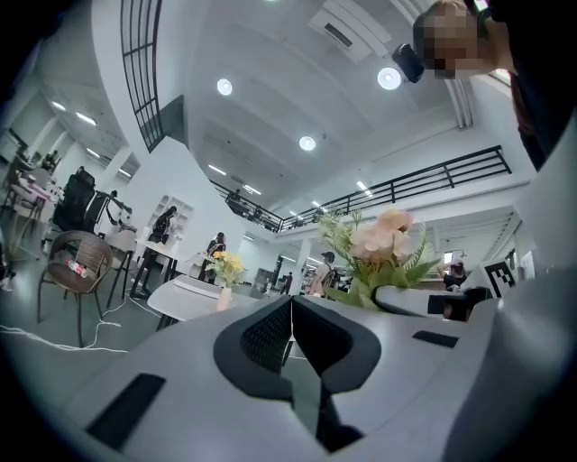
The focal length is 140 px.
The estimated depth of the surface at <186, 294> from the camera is 0.56 m.
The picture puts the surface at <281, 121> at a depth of 4.27 m.
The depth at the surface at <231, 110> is 4.05 m.
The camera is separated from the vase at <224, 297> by 0.59 m.
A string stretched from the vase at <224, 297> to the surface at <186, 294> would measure 0.21 m.
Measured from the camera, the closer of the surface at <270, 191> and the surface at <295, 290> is the surface at <295, 290>.
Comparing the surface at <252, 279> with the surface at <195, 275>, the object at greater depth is the surface at <252, 279>.
